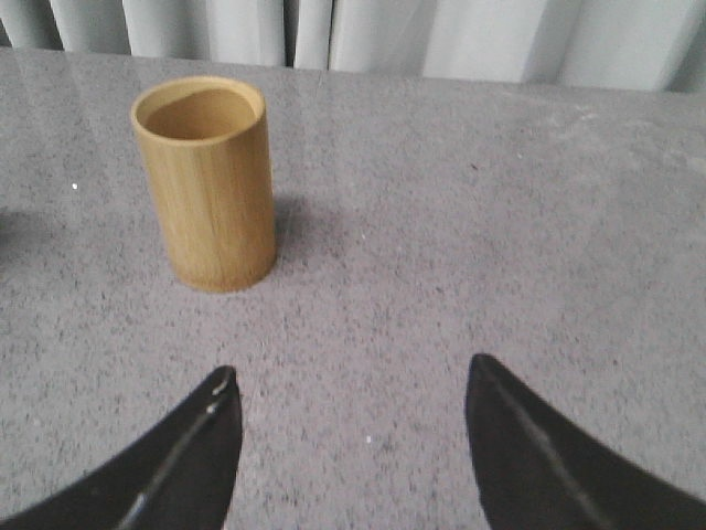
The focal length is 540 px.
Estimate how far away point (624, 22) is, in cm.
62.8
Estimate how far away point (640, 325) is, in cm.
39.1
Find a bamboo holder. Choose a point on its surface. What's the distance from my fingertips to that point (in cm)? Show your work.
Where the fingertips would meet: at (363, 401), depth: about 11.7 cm
Bamboo holder: at (200, 127), depth: about 37.7 cm
Forward = object depth - fingertip depth = 37.7 - 11.7 = 26.0 cm
Right of the fingertips: about -10.6 cm
Down from the fingertips: about -11.8 cm
Distance = sqrt(forward^2 + right^2 + down^2) = sqrt(26.0^2 + (-10.6)^2 + (-11.8)^2) = 30.5 cm
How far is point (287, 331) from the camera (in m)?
0.370
